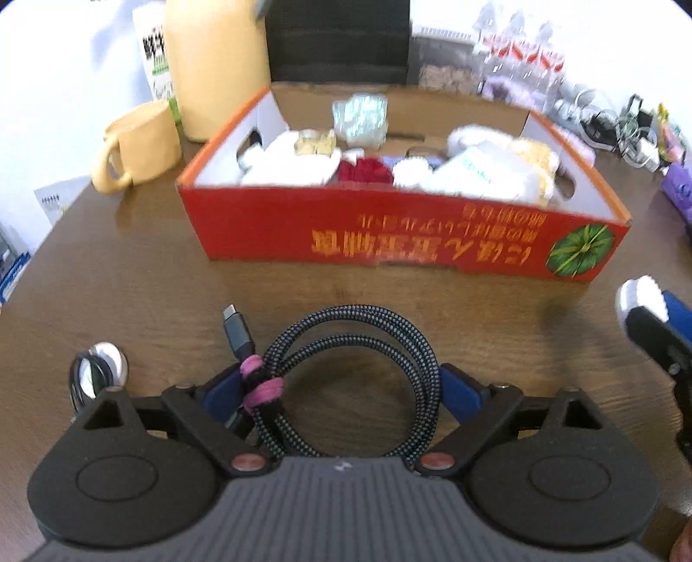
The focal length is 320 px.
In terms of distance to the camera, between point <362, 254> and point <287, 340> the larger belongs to point <362, 254>.
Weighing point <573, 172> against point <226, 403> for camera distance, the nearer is point <226, 403>.
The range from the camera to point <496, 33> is 0.397 m.
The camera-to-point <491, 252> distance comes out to 0.210 m.
